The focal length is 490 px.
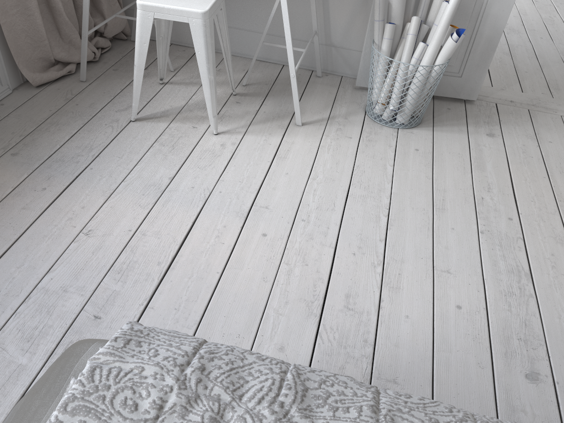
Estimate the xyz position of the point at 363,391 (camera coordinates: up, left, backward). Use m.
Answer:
(-0.27, -0.12, -0.72)

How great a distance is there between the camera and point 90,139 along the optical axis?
6.94 ft

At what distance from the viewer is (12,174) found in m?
1.89

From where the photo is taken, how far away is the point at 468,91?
2.65 meters

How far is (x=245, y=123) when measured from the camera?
2332mm

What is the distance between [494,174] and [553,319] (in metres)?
0.79

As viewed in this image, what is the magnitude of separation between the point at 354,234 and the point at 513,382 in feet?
2.29

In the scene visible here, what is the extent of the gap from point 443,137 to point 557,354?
3.98 feet

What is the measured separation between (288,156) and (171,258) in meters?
0.77

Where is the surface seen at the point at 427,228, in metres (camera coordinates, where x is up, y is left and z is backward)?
(-0.07, -0.56, -1.87)

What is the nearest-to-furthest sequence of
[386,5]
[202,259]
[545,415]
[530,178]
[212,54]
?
[545,415], [202,259], [212,54], [530,178], [386,5]

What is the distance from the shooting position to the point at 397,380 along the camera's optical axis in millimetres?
1377

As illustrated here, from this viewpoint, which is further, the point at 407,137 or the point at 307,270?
the point at 407,137

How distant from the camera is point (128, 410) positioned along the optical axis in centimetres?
64

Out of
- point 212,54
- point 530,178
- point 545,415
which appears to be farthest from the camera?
point 530,178

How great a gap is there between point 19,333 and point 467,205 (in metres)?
1.67

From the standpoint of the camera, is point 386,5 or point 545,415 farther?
point 386,5

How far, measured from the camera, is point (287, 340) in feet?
4.72

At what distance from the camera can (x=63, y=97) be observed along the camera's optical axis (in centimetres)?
235

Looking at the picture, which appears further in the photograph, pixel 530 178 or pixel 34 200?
pixel 530 178

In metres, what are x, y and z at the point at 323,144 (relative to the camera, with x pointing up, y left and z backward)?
(0.30, -0.19, -2.25)

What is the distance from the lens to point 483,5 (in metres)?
2.36

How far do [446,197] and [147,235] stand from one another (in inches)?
47.6
